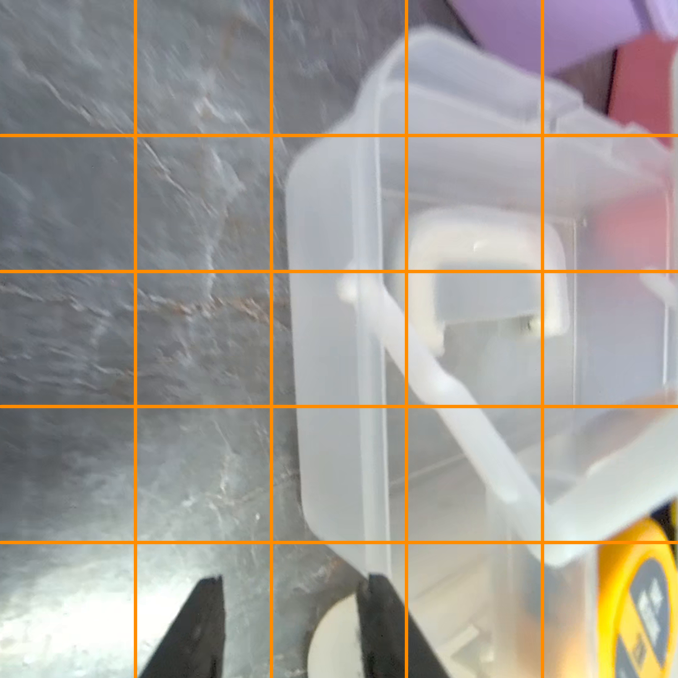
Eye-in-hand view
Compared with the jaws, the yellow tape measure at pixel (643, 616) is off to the right.
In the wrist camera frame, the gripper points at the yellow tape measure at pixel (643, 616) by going down.
